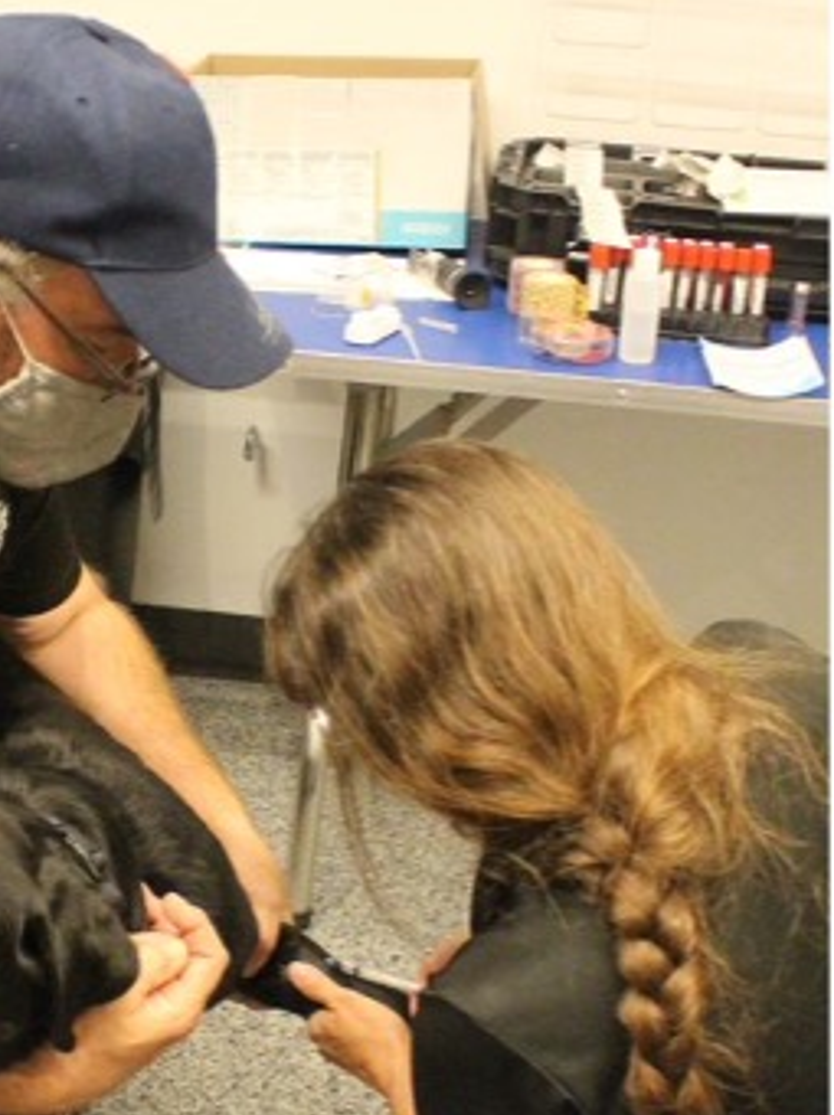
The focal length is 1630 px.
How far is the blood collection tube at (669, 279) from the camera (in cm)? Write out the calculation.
Endpoints: (668, 237), (668, 311)
True size ≈ 10.9 cm
Size in pixels = 311 − 237 = 74 px
Depth = focal length × true size / size in pixels = 1630 × 10.9 / 74 = 240.1 cm
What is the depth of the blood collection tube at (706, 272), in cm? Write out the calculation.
Endpoints: (707, 240), (701, 312)
True size ≈ 10.5 cm
Size in pixels = √((707 − 701)² + (312 − 240)²) = 72 px
Depth = focal length × true size / size in pixels = 1630 × 10.5 / 72 = 237.7 cm
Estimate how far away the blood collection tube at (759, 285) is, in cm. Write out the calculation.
Endpoints: (763, 244), (756, 317)
True size ≈ 10.8 cm
Size in pixels = √((763 − 756)² + (317 − 244)²) = 73 px
Depth = focal length × true size / size in pixels = 1630 × 10.8 / 73 = 241.2 cm
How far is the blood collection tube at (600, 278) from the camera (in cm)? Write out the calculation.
Endpoints: (600, 244), (596, 313)
True size ≈ 10.0 cm
Size in pixels = √((600 − 596)² + (313 − 244)²) = 69 px
Depth = focal length × true size / size in pixels = 1630 × 10.0 / 69 = 236.2 cm
